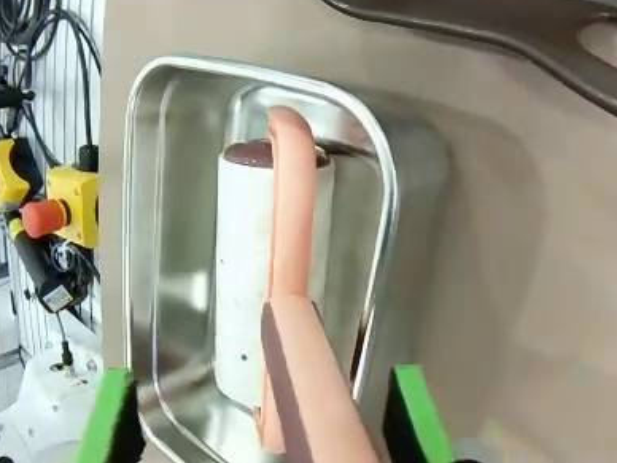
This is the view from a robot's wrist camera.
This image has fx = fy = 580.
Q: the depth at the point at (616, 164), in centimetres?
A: 16.2
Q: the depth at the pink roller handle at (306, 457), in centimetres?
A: 12.4
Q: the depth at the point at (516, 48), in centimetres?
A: 14.9
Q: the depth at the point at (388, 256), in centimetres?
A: 16.0
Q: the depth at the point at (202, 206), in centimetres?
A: 26.6
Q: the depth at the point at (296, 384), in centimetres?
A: 14.2
